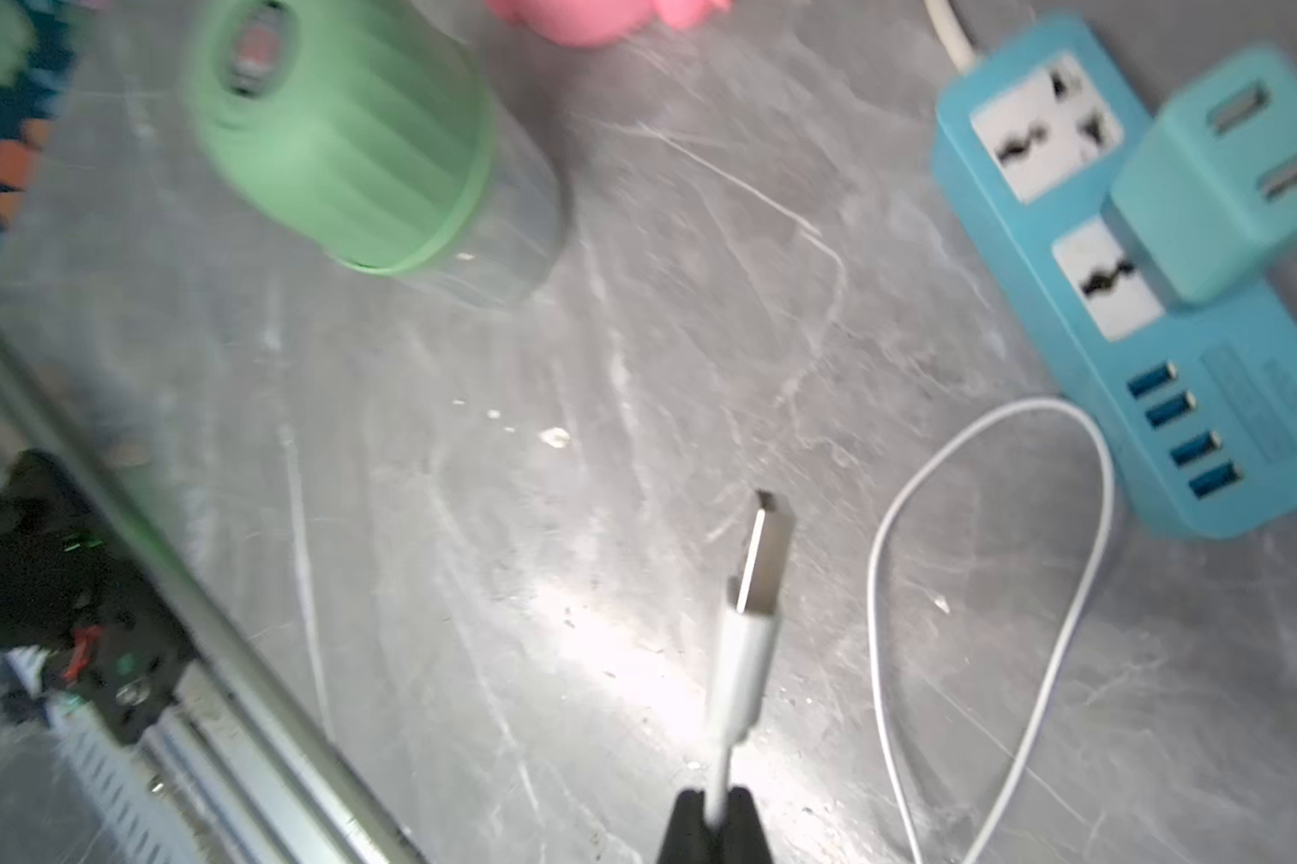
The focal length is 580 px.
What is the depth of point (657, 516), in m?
0.24
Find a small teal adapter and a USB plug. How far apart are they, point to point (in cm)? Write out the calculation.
Small teal adapter: pixel (1210, 198), depth ≈ 13.6 cm
USB plug: pixel (759, 561), depth ≈ 7.7 cm
Gap across the image ≈ 13.5 cm
Depth gap = 13.6 - 7.7 = 5.9 cm
Straight-line distance = √(gap across the image² + depth gap²) = √(13.5² + 5.9²) = 14.7 cm
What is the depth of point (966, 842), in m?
0.20
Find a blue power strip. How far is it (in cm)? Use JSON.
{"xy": [1255, 438], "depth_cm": 15.9}
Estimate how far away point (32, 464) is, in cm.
37.1
